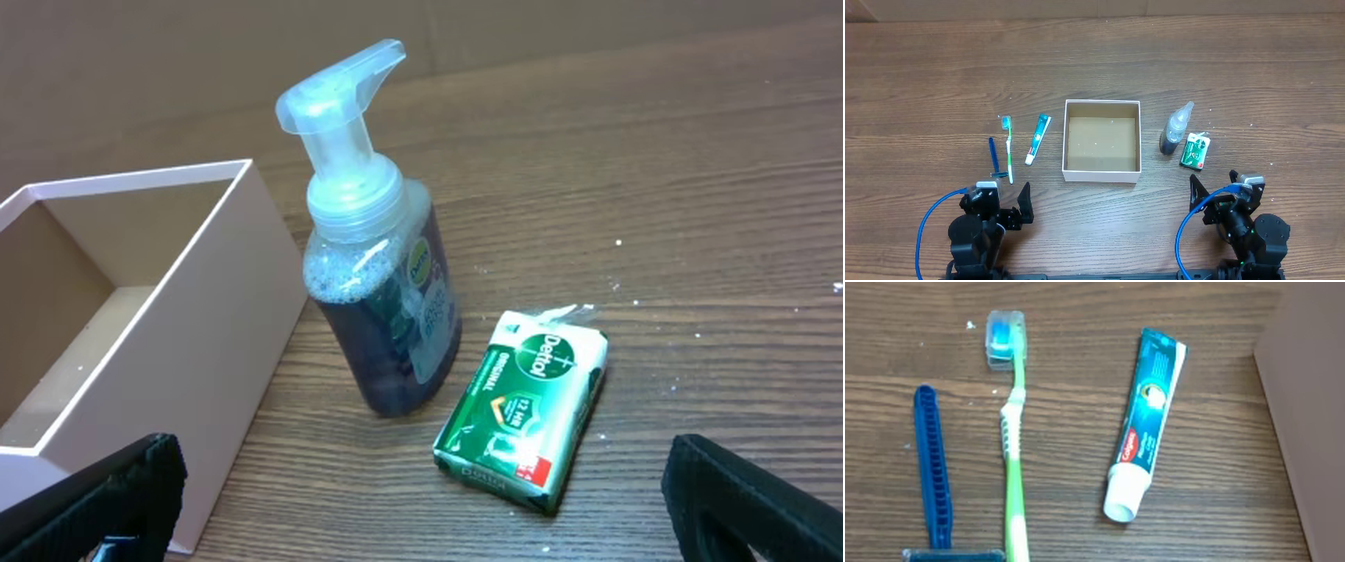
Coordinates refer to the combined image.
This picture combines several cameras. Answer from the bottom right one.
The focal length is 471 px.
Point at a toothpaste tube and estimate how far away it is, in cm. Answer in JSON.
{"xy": [1145, 424], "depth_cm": 24.8}
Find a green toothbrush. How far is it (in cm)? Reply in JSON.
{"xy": [1011, 487], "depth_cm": 23.0}
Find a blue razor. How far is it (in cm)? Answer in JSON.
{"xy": [935, 493], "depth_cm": 21.8}
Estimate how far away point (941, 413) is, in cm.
25.7
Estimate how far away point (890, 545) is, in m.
0.209
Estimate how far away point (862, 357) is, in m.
0.274
